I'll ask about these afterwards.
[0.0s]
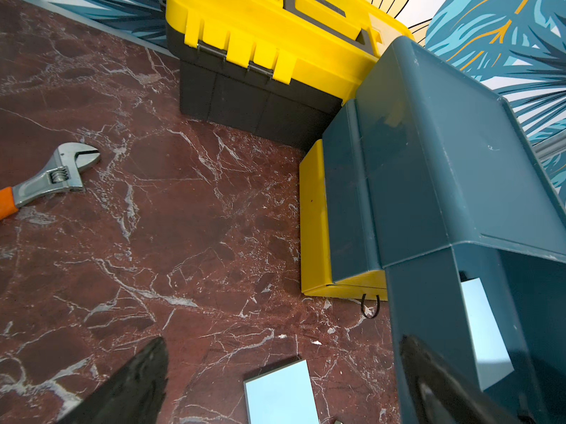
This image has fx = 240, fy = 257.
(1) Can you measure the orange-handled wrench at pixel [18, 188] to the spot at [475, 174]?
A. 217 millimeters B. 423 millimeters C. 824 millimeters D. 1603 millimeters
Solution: B.
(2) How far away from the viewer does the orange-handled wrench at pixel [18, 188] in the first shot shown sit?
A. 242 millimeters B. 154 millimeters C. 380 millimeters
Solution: A.
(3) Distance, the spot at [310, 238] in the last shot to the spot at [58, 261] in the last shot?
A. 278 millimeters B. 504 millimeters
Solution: A.
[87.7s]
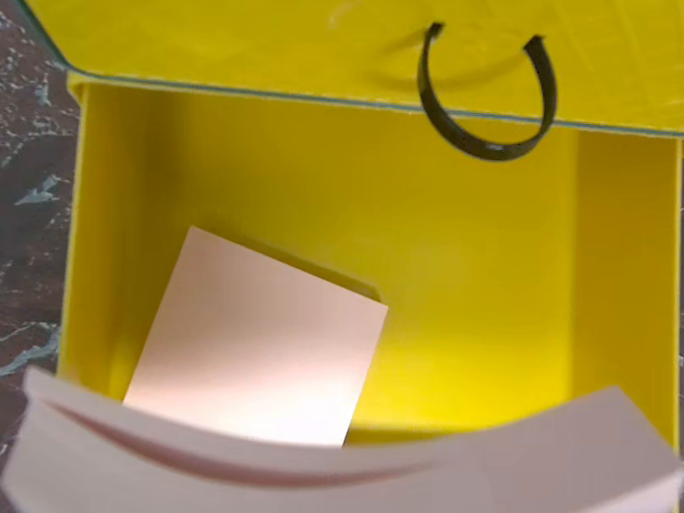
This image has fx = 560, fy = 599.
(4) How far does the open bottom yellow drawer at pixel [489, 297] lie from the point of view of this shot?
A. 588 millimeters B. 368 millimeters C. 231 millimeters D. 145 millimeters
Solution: C.
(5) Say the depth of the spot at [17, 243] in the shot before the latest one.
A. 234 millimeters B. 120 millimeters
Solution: A.
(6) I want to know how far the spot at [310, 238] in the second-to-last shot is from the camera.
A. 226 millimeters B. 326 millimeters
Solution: B.
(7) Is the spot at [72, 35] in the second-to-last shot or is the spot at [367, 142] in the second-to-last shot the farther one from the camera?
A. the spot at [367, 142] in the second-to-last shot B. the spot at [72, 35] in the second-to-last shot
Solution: B.
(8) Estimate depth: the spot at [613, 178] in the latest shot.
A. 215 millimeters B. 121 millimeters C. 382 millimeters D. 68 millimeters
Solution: A.
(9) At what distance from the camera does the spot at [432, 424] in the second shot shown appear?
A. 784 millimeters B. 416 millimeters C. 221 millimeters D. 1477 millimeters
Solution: C.
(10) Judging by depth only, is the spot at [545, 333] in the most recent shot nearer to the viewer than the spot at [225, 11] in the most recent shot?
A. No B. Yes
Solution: A.
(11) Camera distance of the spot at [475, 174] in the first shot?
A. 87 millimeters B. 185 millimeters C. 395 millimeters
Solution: B.
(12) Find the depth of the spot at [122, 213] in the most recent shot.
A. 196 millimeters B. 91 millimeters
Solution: A.
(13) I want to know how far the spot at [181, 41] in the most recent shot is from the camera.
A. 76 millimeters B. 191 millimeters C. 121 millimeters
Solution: C.
